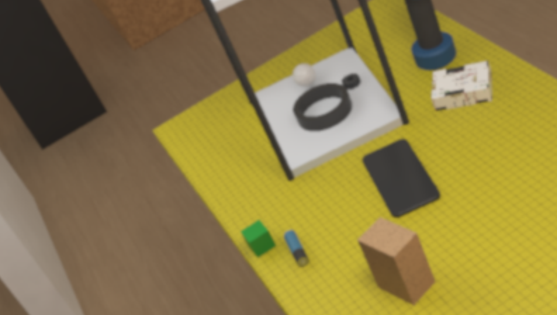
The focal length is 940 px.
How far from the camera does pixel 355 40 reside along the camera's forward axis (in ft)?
5.62

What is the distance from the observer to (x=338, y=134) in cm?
148.8

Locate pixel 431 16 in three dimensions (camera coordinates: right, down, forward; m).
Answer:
(0.246, -0.228, 1.506)

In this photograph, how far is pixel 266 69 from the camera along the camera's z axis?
1.75m

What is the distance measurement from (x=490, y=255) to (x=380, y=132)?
1.097 ft

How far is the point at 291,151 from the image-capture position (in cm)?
149.9

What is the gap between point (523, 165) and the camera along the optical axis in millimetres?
1304

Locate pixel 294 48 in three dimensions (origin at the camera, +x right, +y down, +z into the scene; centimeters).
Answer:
(3.1, -20.6, 176.9)

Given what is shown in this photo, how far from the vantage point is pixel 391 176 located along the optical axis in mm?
1375

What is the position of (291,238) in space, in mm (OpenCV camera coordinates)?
(19, 115, 1336)

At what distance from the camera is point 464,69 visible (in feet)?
4.85

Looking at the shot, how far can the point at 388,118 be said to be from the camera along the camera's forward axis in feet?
4.83

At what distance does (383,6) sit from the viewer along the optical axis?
69.64 inches
